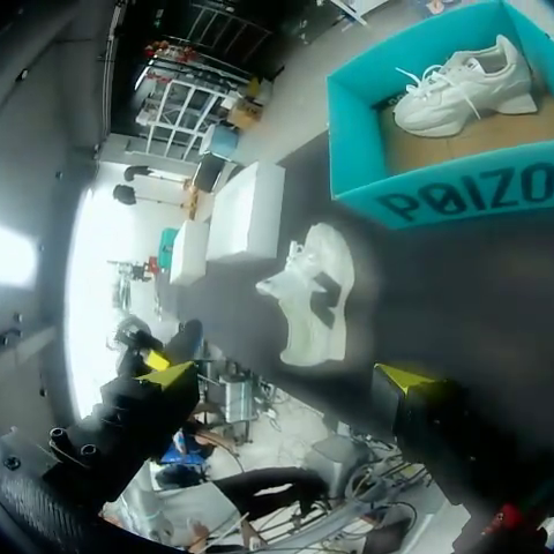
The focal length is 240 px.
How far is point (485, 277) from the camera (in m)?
0.262
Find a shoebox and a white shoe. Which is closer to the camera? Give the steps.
Shoebox: pixel (394, 184), depth ~ 24.3 cm
White shoe: pixel (320, 266), depth ~ 46.0 cm
Comparison: 24.3 < 46.0
Closer: shoebox
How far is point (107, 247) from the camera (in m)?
3.589
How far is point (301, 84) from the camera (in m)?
2.118
